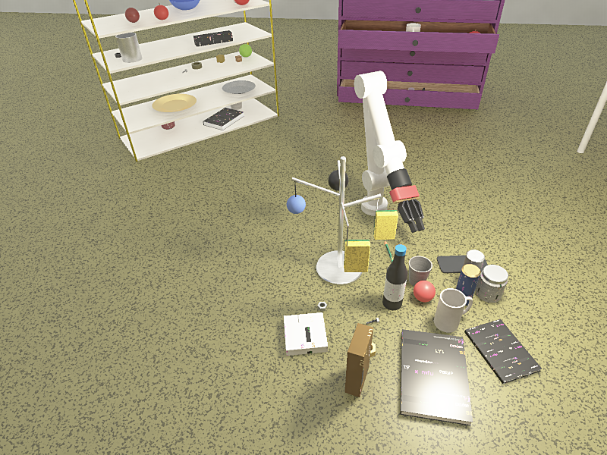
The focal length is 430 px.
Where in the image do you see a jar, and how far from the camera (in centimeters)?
[492,283], 128.7 centimeters

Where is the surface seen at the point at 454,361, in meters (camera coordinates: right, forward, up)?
(0.403, 1.163, -0.358)

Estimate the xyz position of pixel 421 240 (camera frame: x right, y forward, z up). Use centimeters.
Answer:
(42.4, 156.3, -4.8)

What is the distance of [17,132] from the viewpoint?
231.0cm

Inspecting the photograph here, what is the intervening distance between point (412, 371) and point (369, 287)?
0.322 meters

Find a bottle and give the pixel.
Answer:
(395, 280)

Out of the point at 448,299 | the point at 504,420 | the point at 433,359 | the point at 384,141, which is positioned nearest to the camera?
the point at 504,420

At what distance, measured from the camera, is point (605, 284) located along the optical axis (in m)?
1.379

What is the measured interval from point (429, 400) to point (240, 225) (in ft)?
2.987

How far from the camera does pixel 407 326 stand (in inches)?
50.31

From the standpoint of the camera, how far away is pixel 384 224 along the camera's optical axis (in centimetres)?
131.0

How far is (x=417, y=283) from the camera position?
133.4 cm

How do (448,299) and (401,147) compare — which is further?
(401,147)

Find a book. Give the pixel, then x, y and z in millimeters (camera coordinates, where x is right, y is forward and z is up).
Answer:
(502, 351), at (545, 1190, -340)

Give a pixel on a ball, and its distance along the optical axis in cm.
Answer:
[296, 204], 126.4 cm

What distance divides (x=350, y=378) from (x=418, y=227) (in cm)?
60.1

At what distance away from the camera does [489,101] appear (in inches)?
95.95

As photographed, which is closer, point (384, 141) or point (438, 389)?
point (438, 389)

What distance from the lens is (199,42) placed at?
77.90 inches

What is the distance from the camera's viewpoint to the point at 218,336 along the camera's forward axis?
1270 mm

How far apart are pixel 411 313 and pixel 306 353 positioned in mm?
347
